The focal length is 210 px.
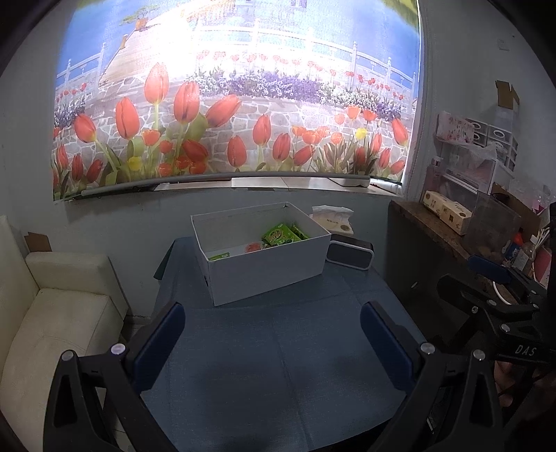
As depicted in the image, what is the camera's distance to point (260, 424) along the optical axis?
0.753 feet

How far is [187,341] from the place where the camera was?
1.128 ft

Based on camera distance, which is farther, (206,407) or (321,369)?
(321,369)

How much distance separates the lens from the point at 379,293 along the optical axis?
492 mm

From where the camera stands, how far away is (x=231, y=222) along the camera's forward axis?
58.0 centimetres

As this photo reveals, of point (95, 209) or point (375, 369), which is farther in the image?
point (95, 209)

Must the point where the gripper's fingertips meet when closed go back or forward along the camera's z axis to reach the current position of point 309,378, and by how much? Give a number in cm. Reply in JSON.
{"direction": "forward", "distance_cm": 17.4}

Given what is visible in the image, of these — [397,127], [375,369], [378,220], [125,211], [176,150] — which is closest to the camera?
[375,369]

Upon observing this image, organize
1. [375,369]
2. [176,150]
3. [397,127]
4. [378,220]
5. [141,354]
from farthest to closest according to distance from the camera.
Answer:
1. [378,220]
2. [397,127]
3. [176,150]
4. [375,369]
5. [141,354]

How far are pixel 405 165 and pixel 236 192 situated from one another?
75.4cm

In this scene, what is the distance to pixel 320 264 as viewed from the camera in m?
0.528

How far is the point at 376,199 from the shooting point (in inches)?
32.30

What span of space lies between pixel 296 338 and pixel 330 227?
349mm

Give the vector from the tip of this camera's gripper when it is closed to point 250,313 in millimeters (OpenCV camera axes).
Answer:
(-49, 115, 293)

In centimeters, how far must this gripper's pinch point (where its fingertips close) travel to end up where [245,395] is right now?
25.6

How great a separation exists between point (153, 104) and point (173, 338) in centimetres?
66.1

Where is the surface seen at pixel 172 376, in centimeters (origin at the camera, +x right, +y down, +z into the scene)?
(-17.2, 22.7, 27.7)

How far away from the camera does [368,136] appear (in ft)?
2.308

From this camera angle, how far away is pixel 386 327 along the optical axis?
8.2 centimetres

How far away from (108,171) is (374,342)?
78.1 cm

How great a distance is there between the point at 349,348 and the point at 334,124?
0.678 m

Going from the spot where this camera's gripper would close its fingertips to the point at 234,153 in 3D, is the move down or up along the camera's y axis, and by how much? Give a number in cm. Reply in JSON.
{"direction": "up", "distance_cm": 30.7}

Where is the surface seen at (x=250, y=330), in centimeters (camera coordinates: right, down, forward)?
(-4.7, 17.3, 38.5)

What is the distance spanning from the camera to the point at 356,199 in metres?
0.805

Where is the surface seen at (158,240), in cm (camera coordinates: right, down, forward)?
(-44.3, -0.3, 73.6)

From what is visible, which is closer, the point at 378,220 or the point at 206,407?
the point at 206,407

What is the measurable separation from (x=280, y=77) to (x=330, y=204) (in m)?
0.499
